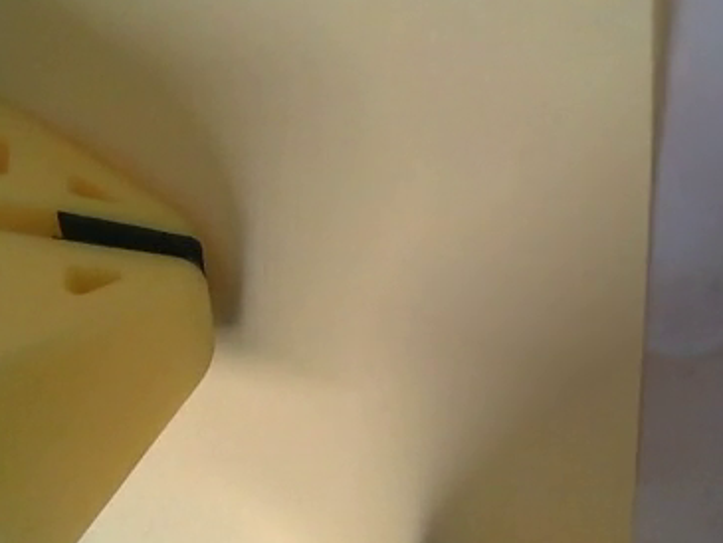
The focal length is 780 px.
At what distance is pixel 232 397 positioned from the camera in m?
0.106

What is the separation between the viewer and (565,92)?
70 millimetres

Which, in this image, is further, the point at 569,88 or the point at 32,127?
the point at 32,127

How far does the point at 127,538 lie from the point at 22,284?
0.068 m

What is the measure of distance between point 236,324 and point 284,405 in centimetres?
1.2

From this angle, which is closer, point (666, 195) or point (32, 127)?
point (666, 195)

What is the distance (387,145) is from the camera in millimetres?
82

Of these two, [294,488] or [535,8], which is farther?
[294,488]

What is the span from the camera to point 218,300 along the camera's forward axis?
0.338ft

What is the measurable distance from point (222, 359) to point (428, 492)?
34 millimetres

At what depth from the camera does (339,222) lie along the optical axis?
0.088 meters

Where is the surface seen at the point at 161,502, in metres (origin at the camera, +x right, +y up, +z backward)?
(-0.031, -0.036, -0.121)

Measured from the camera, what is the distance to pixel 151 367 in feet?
0.280

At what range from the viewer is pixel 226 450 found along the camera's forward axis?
0.109 meters

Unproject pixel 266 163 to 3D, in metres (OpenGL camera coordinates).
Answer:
(-0.011, 0.012, -0.093)

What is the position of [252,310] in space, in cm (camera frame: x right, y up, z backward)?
(-1.4, -0.5, -10.0)

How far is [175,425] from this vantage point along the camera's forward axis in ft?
0.377

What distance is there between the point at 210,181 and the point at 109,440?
0.034m

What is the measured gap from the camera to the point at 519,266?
0.076m

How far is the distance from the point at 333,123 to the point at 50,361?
0.037m

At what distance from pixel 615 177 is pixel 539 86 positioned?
0.011m
